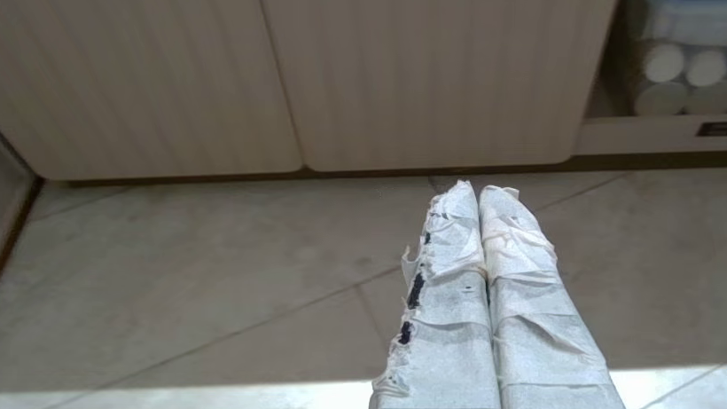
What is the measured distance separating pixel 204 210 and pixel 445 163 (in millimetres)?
393

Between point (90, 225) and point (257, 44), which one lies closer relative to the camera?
point (257, 44)

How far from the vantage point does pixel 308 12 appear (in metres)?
0.699

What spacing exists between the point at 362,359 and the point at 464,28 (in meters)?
0.445

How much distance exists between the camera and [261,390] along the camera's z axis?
2.495 feet

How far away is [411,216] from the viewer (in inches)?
35.89

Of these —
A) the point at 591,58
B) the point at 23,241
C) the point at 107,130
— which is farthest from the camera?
the point at 23,241

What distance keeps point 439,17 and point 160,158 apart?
1.563 feet

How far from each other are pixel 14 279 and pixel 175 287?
0.246m

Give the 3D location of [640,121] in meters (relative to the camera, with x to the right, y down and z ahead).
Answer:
(0.426, -0.129, 0.852)

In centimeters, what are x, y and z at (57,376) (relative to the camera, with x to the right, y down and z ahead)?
(-40.6, 23.1, 80.5)

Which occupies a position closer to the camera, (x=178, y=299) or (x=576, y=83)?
(x=576, y=83)

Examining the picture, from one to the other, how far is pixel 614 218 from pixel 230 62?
1.991 feet

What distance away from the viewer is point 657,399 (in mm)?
691

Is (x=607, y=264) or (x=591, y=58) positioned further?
(x=607, y=264)

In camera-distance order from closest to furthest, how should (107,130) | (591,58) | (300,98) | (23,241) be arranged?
1. (591,58)
2. (300,98)
3. (107,130)
4. (23,241)

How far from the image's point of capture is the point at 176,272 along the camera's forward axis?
0.892 metres

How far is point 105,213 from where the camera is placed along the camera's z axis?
97.8 cm

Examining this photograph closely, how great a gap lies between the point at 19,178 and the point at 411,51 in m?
0.672

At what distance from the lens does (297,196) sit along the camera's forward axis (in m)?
0.961

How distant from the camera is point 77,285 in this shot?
2.938 ft

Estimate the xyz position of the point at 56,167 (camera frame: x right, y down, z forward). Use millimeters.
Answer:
(-465, -55, 943)

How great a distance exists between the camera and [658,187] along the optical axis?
2.962 ft
